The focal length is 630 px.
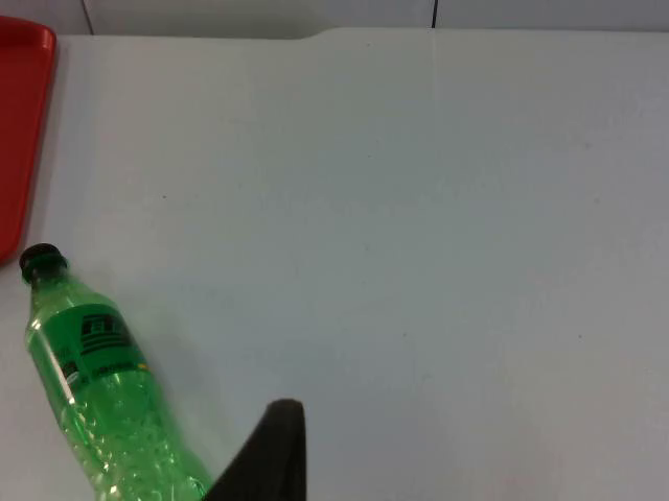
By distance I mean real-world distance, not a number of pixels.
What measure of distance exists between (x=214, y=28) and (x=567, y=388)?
56.8 centimetres

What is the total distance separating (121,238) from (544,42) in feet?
1.655

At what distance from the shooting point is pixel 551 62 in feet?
2.266

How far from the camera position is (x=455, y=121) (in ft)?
2.054

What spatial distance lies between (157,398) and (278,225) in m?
0.192

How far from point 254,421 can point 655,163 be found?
1.405 ft

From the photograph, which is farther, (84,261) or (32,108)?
(32,108)

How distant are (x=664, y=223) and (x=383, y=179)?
0.778 feet

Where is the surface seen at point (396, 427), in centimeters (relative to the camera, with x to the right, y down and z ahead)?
(4.1, 10.4, 41.7)

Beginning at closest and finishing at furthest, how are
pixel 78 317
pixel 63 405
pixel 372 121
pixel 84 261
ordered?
pixel 63 405 < pixel 78 317 < pixel 84 261 < pixel 372 121

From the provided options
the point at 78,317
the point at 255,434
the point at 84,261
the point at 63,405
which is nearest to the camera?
the point at 255,434

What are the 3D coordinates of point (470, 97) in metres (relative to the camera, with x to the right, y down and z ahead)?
(0.140, -0.175, 0.651)

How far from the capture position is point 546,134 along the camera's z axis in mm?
612

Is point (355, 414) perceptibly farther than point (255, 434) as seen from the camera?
Yes

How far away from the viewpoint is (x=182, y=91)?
2.172 ft

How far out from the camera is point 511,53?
702 millimetres

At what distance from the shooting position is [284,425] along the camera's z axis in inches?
3.99

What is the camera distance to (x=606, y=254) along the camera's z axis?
513 millimetres

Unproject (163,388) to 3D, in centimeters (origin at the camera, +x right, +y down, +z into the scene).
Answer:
(-11.6, 8.2, 43.7)

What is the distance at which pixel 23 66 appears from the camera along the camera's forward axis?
26.94 inches

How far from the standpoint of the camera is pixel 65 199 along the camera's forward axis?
558 mm

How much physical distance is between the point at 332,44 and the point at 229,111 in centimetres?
16.1

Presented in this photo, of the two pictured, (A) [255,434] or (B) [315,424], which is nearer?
(A) [255,434]
